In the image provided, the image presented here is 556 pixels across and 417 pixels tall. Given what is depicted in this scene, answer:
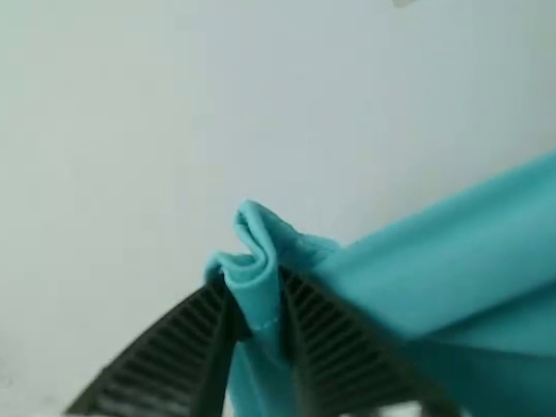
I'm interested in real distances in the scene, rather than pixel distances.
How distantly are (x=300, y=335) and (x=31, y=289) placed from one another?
42.8cm

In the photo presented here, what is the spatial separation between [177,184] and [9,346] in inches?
9.27

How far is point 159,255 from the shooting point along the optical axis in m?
0.48

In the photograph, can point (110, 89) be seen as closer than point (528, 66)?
Yes

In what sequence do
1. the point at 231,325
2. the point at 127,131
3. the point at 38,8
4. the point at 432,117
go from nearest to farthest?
the point at 231,325, the point at 38,8, the point at 127,131, the point at 432,117

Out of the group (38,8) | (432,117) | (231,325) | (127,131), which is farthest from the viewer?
(432,117)

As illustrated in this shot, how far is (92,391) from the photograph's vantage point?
85mm

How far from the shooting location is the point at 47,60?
1.247 feet

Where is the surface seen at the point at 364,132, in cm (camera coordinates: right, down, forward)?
(8.6, -7.5, 45.9)

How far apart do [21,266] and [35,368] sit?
0.395 feet

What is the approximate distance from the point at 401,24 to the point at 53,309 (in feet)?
1.41

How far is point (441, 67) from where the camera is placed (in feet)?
1.46

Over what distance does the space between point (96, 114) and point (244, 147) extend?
0.13m

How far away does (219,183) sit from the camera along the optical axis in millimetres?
453

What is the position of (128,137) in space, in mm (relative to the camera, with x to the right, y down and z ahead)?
(-133, -63, 419)

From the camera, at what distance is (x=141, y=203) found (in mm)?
447

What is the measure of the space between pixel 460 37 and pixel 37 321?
0.49 m

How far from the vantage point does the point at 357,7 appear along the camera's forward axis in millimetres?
412

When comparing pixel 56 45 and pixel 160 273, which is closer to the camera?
pixel 56 45

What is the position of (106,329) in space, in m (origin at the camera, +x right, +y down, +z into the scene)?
(-0.176, 0.124, 0.489)

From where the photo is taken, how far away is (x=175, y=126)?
423 mm

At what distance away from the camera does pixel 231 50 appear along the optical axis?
40.6cm

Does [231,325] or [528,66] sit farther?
[528,66]
